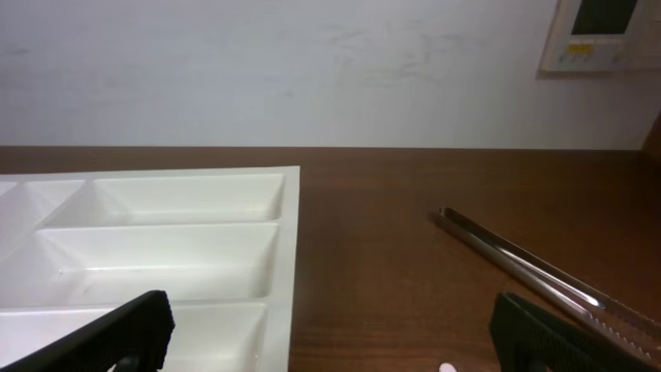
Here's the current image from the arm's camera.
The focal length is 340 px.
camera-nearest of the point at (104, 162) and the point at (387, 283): the point at (387, 283)
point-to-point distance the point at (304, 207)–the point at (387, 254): 13.8 cm
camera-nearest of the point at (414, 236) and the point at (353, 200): the point at (414, 236)
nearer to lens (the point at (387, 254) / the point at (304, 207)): the point at (387, 254)
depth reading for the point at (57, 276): 33.5 cm
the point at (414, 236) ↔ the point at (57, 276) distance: 38.3 cm
